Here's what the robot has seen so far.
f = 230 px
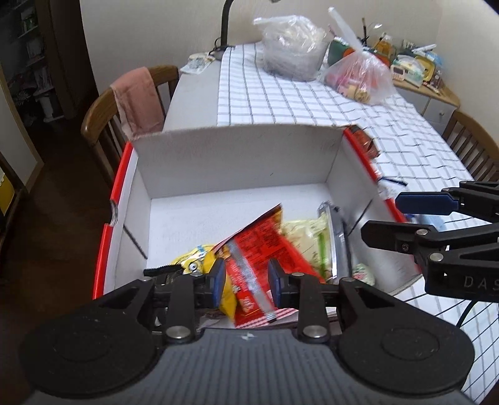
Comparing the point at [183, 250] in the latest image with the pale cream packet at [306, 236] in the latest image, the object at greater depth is the point at [183, 250] in the latest image.
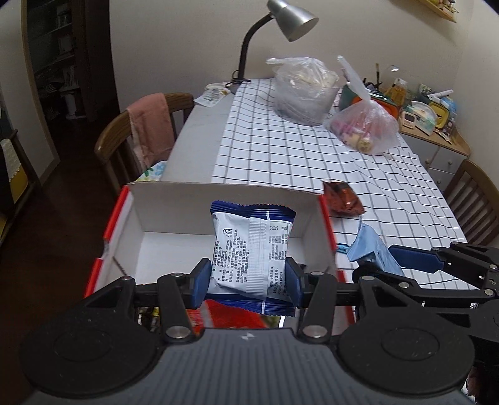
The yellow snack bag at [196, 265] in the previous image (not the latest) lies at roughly 25 cm from the camera.
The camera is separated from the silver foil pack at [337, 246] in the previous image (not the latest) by 25 cm.
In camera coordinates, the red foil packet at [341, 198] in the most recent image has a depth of 40 cm.
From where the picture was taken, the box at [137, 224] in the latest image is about 34 cm away.
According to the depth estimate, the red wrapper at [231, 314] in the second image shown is 25 cm from the camera.
